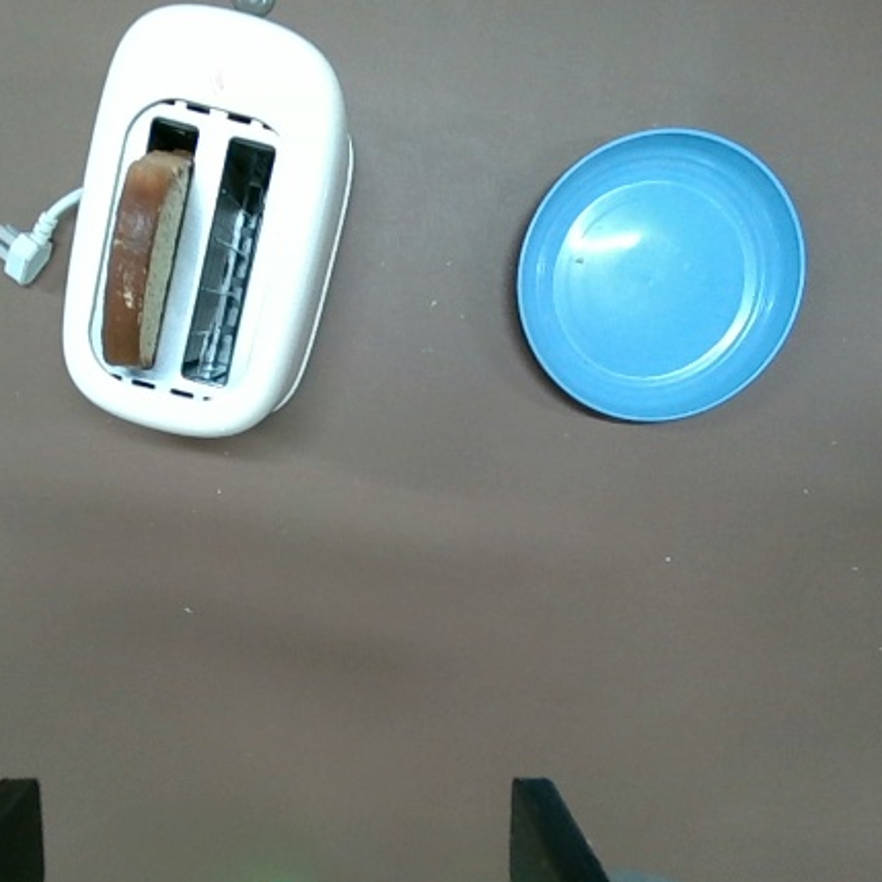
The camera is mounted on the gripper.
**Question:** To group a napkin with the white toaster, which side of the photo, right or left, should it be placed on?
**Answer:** Left.

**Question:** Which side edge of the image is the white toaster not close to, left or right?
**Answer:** Right.

